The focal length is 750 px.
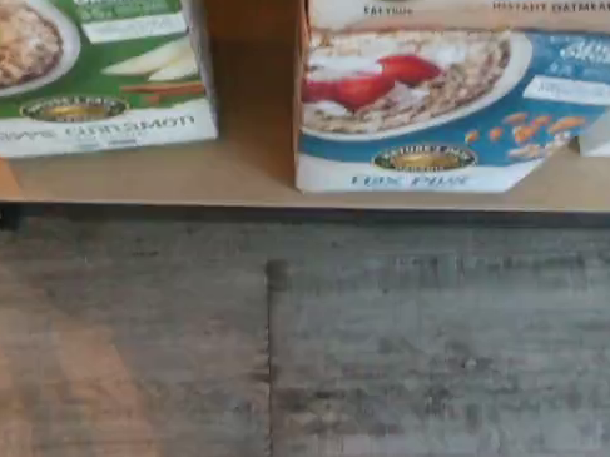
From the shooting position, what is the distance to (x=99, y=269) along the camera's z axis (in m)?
0.52

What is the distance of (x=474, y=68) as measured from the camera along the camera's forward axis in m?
0.28

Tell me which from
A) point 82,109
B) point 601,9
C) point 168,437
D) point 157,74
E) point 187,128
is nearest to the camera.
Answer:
point 601,9

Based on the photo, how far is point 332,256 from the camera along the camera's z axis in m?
0.52

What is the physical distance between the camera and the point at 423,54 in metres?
0.27

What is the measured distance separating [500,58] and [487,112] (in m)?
0.04

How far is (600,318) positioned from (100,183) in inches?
13.44

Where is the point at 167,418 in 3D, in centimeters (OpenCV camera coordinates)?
(-9.3, 12.8, 50.4)

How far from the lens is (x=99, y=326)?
1.678 feet

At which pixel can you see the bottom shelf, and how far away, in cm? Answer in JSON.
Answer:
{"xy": [253, 155], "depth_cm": 44.8}

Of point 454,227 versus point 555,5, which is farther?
point 454,227

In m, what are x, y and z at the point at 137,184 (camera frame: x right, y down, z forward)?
(-0.099, -0.026, 0.445)

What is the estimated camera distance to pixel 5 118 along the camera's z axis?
363 millimetres

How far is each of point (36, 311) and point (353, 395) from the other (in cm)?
22.3

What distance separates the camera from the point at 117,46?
0.30 m

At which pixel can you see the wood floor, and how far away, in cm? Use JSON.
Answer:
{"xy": [284, 374], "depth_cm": 50.9}

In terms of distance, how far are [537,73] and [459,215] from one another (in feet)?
0.81

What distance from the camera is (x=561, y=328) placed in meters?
0.52

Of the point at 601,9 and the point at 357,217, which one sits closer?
the point at 601,9
